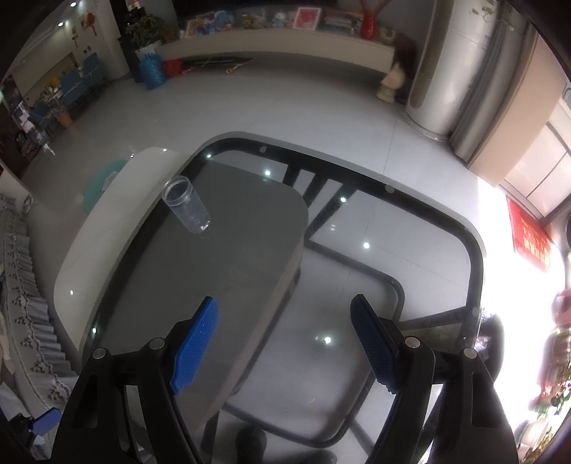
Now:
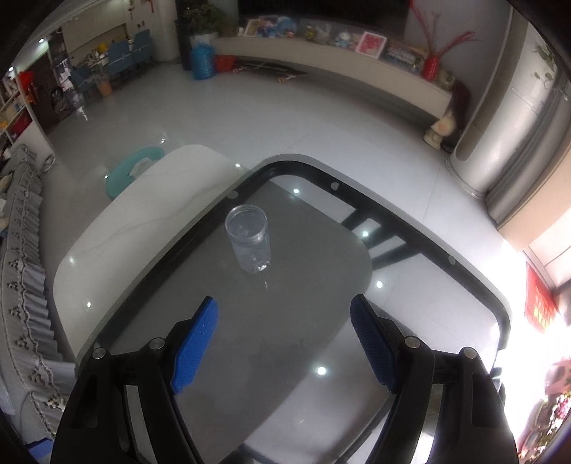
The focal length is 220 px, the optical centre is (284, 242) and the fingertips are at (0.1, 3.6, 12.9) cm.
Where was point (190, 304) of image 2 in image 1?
[163, 277]
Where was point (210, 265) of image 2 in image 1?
[170, 240]
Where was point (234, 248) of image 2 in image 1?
[177, 215]
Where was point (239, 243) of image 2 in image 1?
[175, 208]
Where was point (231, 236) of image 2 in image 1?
[168, 205]
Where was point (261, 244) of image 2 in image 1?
[191, 203]
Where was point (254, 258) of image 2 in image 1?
[192, 218]
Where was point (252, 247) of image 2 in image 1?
[186, 208]
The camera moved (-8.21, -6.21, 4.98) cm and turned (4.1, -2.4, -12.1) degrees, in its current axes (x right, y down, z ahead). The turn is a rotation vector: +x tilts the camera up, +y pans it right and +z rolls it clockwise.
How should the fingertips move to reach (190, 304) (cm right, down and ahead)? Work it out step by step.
Match in image 1: (163, 277)
Lens distortion: too large to triangulate
Estimated depth ≈ 32.7 cm
Right of the camera ≈ -15.4 cm
Down from the camera ≈ 10.2 cm
Offset = (right, down, depth) − fingertips = (-15.4, 10.2, 32.7) − (0.1, 3.6, 12.9) = (-15.5, 6.6, 19.8) cm
Between the fingers? no
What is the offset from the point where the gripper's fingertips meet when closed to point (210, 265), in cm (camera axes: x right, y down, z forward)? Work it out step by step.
Match in image 1: (170, 240)
Lens distortion: too large to triangulate
Estimated depth ≈ 36.1 cm
Right of the camera ≈ -12.8 cm
Down from the camera ≈ 3.9 cm
Offset = (right, down, depth) − fingertips = (-12.8, 3.9, 36.1) − (0.1, 3.6, 12.9) = (-12.9, 0.3, 23.2) cm
Between the fingers? no
